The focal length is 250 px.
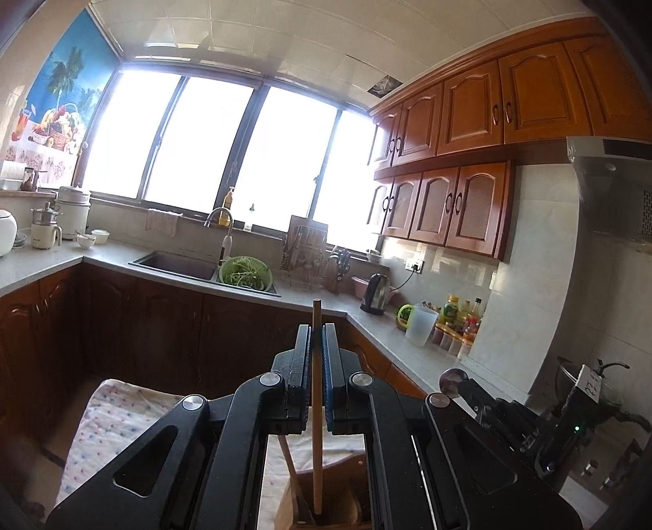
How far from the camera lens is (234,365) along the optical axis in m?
1.192

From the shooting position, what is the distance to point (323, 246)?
5.298ft

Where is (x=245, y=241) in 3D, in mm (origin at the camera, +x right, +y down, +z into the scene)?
(-448, -175, 1616)

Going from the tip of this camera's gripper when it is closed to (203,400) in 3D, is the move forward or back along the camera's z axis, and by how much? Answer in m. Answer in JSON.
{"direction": "back", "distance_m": 0.063}

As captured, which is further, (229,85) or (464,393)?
(229,85)

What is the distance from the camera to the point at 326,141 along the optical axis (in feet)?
6.064

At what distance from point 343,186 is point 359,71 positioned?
939 mm

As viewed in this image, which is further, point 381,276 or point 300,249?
point 300,249

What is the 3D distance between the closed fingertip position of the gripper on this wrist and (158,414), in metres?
0.447

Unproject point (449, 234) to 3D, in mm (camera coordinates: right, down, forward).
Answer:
(640, -158, 1059)

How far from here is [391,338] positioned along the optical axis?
1.039m

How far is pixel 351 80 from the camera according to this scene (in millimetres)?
1422

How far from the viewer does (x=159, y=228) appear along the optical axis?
55.84 inches

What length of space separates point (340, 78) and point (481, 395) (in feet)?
6.335

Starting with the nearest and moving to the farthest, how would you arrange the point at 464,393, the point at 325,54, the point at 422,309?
the point at 464,393 → the point at 422,309 → the point at 325,54

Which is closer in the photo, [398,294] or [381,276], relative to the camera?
[381,276]

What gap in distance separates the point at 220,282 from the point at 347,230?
114.0 centimetres

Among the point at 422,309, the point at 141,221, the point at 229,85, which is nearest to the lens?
the point at 422,309

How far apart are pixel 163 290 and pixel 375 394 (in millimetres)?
1185

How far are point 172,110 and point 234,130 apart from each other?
1.844ft

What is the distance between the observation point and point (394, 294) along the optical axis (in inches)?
69.95

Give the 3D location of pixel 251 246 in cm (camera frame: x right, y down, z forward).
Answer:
(-41.2, -13.8, 163.1)

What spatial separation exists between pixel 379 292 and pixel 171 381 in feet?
4.196

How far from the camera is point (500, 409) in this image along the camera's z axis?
16.7cm

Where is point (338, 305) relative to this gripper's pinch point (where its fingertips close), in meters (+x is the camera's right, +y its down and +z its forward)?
(0.136, 0.172, 1.254)

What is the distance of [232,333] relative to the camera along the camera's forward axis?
3.786 ft

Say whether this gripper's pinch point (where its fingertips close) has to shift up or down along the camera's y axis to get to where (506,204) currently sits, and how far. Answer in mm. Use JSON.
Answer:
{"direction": "up", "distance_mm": 289}
